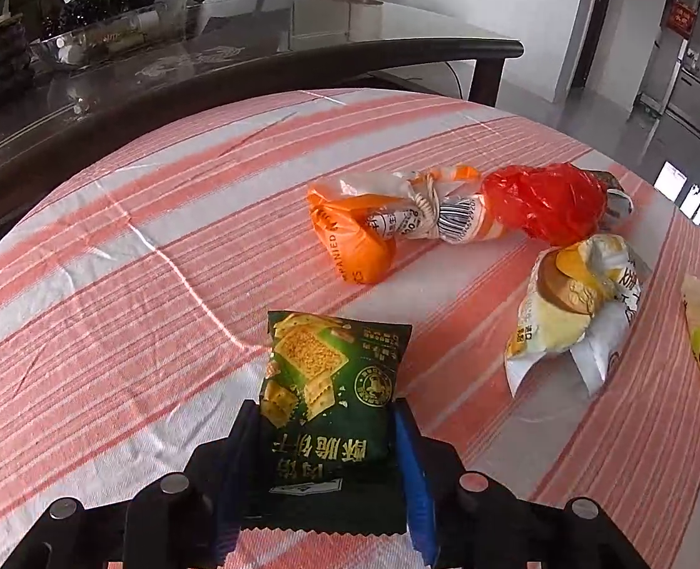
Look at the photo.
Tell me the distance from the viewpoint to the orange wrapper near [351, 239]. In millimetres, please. I'd say 158 millimetres.
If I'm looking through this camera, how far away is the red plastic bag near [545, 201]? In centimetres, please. 13.8 centimetres or so.
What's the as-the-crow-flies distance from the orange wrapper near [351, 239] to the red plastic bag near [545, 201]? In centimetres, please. Looks like 8.2 centimetres.
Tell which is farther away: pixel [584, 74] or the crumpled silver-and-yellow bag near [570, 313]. Looks like pixel [584, 74].
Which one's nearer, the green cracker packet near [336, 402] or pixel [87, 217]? Should be the green cracker packet near [336, 402].
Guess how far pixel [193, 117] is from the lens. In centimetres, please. Looks like 28.7 centimetres.
